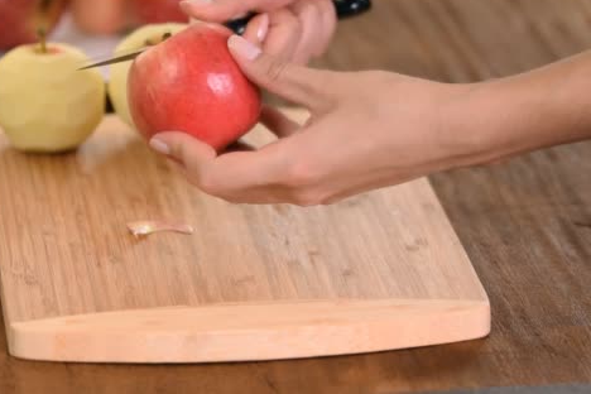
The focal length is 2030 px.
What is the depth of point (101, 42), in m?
1.382
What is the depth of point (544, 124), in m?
1.024
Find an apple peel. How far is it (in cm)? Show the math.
Position in the image: (158, 227)
Opposite edges: (128, 227), (192, 227)
Apparent span = 192 − 128 = 64 px
Physical span ≈ 3.6 cm
Depth = focal length × physical span / apparent span = 2030 × 3.6 / 64 = 114.2 cm
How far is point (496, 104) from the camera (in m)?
1.024
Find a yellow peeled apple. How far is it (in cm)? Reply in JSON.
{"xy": [46, 97], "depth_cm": 119.7}
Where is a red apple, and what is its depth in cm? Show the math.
Position in the image: (193, 89)
Opposite edges: (130, 68), (259, 110)
Apparent span = √((259 − 130)² + (110 − 68)²) = 136 px
Physical span ≈ 7.2 cm
Depth = focal length × physical span / apparent span = 2030 × 7.2 / 136 = 107.5 cm
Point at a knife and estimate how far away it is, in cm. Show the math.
Position in the image: (241, 23)
Opposite edges: (80, 68), (370, 0)
Apparent span = √((370 − 80)² + (68 − 0)²) = 298 px
Physical span ≈ 18.1 cm
Depth = focal length × physical span / apparent span = 2030 × 18.1 / 298 = 123.3 cm
